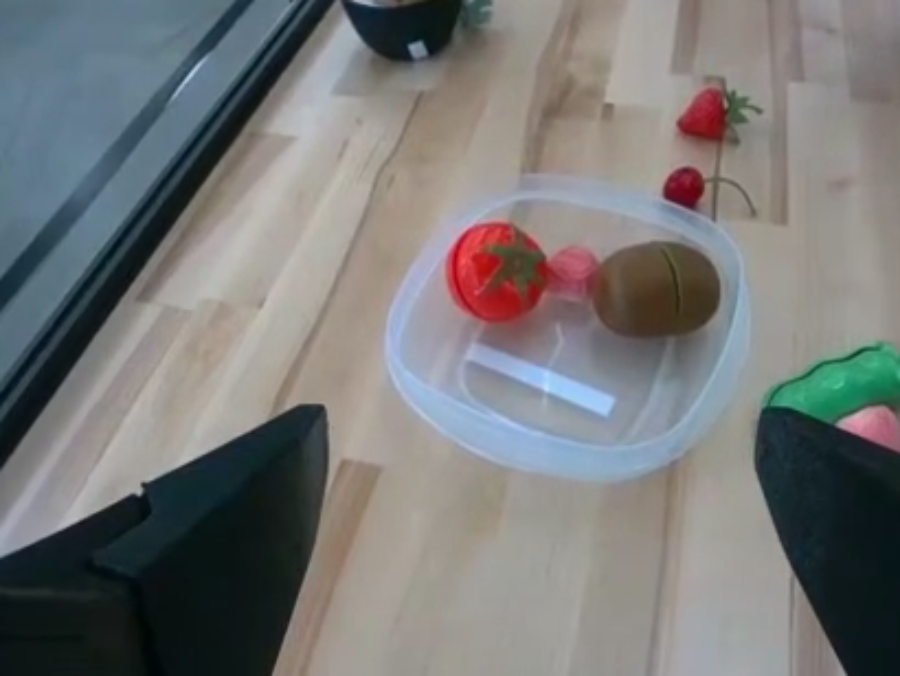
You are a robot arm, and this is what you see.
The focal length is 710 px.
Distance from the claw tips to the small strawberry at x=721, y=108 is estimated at 0.436 m.
